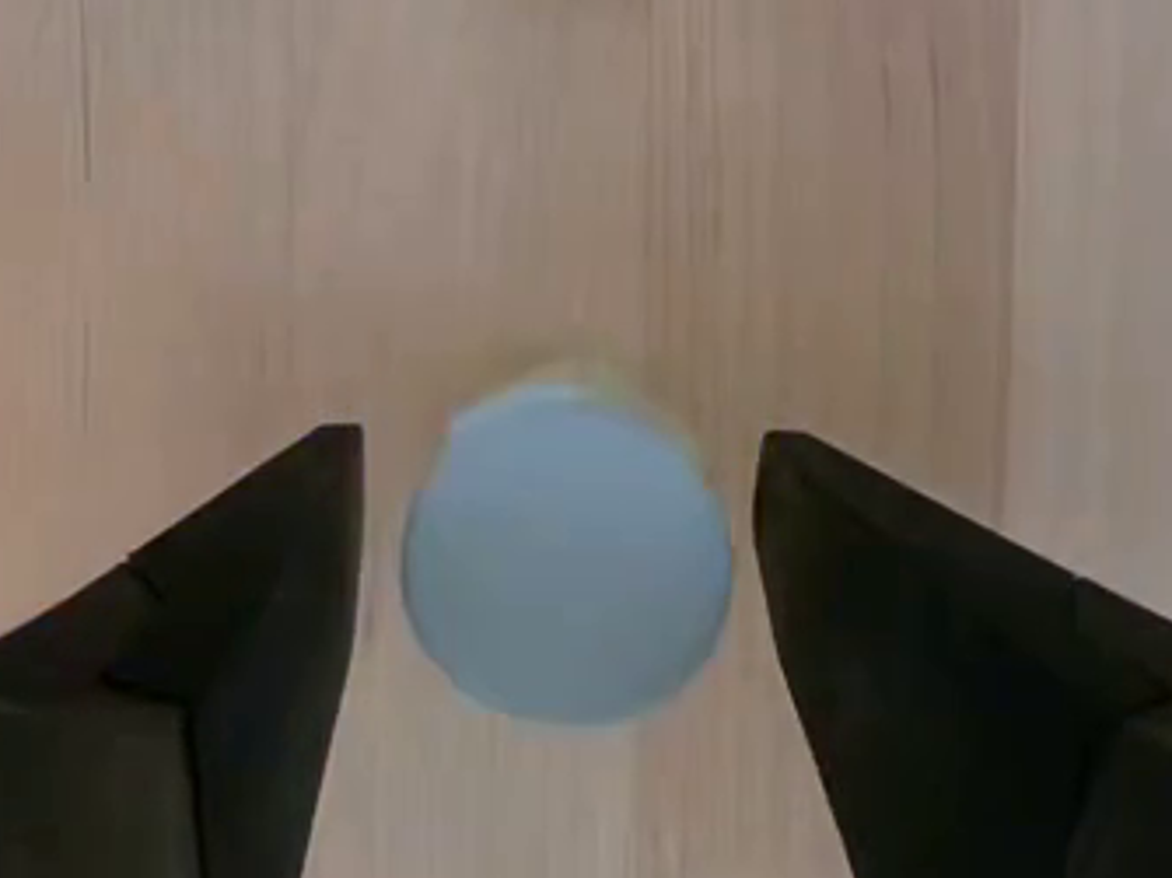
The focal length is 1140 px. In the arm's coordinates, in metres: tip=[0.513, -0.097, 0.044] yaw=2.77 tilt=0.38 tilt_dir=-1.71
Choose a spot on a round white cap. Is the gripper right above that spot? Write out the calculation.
Round white cap: at (565, 547)
Going straight down, the gripper lands at: (565, 487)
Gap right in the picture ≈ 0.001 m
Gap up in the picture ≈ -0.002 m
Picture right, in the arm's axes = (cos(yaw), sin(yaw)) = (cos(2.77), sin(2.77)) = (-0.932, 0.363)
Picture up, in the arm's axes = (-sin(yaw), cos(yaw)) = (-0.363, -0.932)
Move = gap right * picture right + gap up * picture up = 0.001 * (-0.932, 0.363) + (-0.002) * (-0.363, -0.932) = (0.000, 0.002) m
Goal = tip + move = (0.513, -0.097) + (0.000, 0.002) = (0.513, -0.095) m
Length of the move = sqrt(0.000^2 + 0.002^2) = 0.002 m
Lined up (within 0.02 m)? 0.002 < 0.02, so yes
